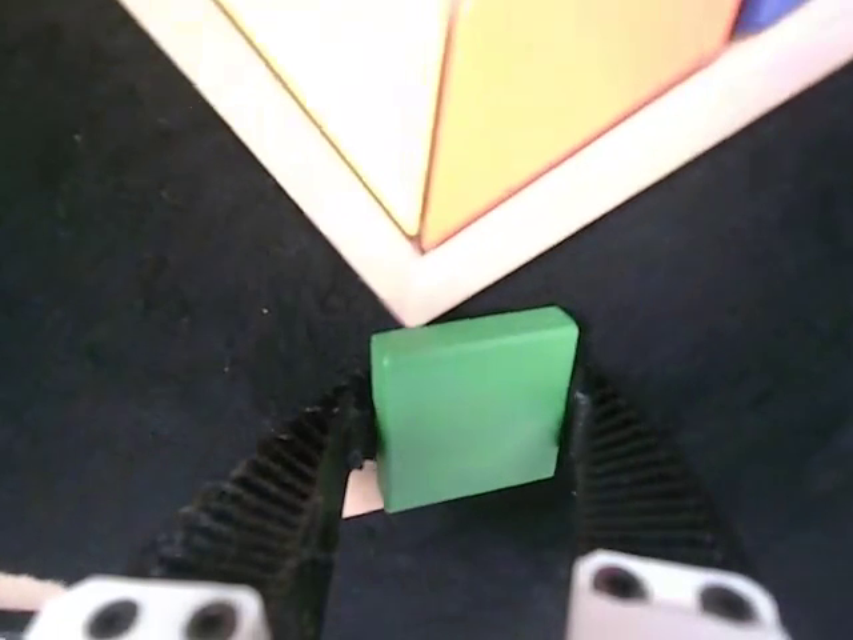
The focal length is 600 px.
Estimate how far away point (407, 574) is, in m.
0.147
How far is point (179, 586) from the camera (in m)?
0.077
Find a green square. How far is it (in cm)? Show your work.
Location: (469, 392)
Endpoints: (378, 423), (567, 394)
Size in pixels = √((567 − 378)² + (423 − 394)²) = 191 px
Physical size ≈ 3.6 cm
Distance from the camera = focal length × physical size ÷ size in pixels = 600 × 3.6 ÷ 191 = 11.3 cm
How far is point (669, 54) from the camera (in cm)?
8.5
